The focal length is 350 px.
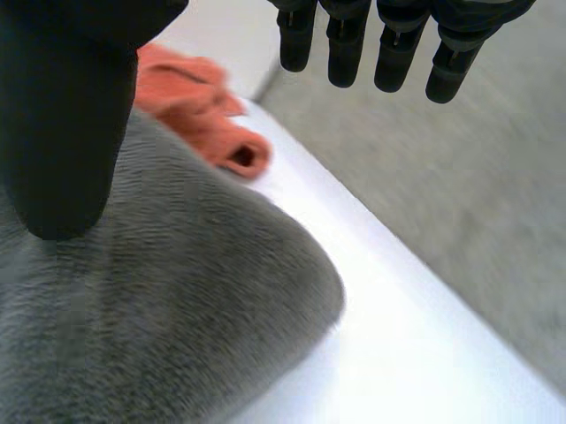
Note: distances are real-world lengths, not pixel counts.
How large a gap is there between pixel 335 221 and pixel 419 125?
289 millimetres

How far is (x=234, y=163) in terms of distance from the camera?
0.43 m

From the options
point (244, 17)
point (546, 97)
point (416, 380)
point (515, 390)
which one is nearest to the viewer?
point (416, 380)

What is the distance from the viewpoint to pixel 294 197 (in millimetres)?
497

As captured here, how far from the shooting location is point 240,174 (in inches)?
17.09

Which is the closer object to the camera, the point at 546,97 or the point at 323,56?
the point at 546,97

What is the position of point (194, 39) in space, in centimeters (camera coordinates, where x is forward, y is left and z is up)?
(75.1, 18.6, 36.9)

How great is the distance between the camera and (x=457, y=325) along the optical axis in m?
0.48

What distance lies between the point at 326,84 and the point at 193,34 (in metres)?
0.31

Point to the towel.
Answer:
(178,309)

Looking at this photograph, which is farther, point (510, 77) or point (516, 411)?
point (510, 77)

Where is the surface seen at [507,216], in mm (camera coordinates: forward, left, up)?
(559, -368, -12)

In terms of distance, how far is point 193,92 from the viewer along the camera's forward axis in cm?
42.3

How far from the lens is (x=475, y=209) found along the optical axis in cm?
59.0

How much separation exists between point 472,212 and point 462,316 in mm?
178

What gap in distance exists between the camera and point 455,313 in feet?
1.71

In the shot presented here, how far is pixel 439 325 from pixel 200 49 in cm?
71.2

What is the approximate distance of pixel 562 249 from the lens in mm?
512
